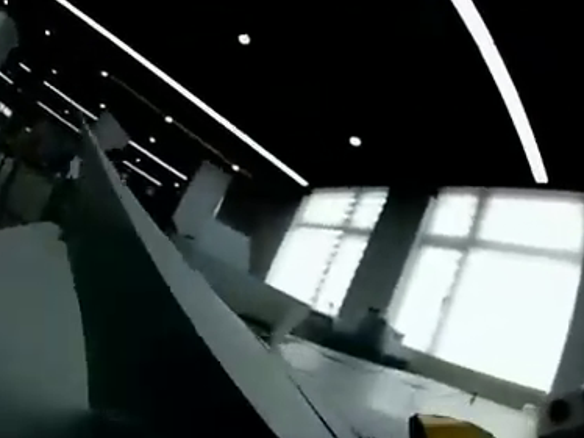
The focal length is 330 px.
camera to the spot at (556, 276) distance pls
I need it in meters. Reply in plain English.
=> From where the picture was taken, the spot at (556, 276) is about 1.95 meters away.
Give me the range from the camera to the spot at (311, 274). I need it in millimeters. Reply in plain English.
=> From where the picture was taken, the spot at (311, 274) is about 4248 millimeters away.
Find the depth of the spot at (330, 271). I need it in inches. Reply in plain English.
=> The camera is separated from the spot at (330, 271) by 158 inches.
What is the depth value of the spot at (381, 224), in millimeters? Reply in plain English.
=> The spot at (381, 224) has a depth from the camera of 3699 millimeters.
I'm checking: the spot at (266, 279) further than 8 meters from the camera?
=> no
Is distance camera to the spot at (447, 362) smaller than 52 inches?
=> no
